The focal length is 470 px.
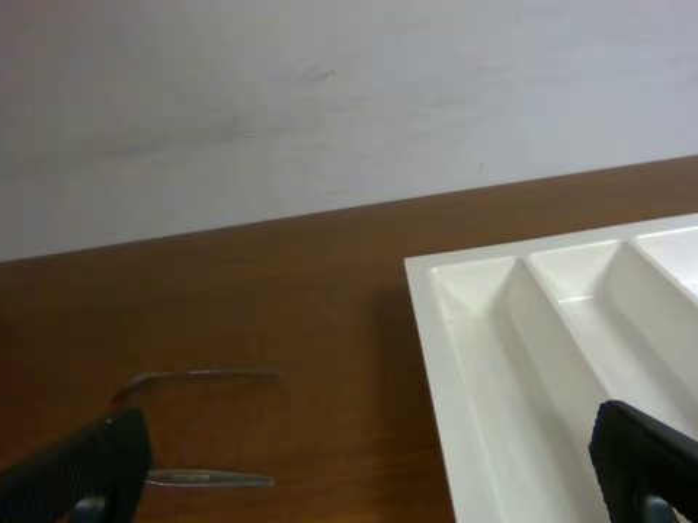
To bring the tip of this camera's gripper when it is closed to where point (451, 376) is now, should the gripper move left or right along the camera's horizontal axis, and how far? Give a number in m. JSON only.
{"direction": "right", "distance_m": 0.055}

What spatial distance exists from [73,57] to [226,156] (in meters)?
0.192

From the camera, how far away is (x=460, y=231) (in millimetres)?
513

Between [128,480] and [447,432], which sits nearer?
[128,480]

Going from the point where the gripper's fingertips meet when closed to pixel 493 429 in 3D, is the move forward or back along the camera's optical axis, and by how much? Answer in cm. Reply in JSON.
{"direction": "forward", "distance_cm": 19.4}

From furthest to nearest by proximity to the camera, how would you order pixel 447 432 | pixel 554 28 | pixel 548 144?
pixel 548 144 > pixel 554 28 > pixel 447 432

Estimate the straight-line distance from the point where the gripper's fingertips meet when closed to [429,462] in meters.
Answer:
0.205

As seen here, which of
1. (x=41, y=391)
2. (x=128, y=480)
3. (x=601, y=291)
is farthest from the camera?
(x=41, y=391)

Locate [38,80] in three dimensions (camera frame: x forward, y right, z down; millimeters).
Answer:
(552, -353, -206)

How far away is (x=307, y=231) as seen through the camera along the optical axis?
1.901 feet

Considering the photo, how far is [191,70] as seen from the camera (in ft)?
1.782

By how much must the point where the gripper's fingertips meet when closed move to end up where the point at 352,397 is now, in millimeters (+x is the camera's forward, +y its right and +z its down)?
(238, -1, 62)

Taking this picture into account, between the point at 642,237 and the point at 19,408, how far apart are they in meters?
0.511

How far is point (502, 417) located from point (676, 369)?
11.8 centimetres

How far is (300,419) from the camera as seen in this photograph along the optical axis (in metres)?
0.325

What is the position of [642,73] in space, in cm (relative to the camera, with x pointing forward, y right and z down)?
(53.4, 34.5, -22.2)

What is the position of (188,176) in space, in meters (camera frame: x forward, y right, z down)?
(0.601, -0.200, -0.106)

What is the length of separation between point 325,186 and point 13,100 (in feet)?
1.217

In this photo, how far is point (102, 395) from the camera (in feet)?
1.259

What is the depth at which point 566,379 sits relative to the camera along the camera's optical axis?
0.282 m

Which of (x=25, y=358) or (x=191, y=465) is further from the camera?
(x=25, y=358)

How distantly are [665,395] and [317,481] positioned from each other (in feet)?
0.729

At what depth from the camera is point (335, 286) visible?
0.461 meters

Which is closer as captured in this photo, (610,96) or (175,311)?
(175,311)

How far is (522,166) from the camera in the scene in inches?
23.18

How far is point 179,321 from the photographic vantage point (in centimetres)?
45.6

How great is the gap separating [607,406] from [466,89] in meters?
0.520
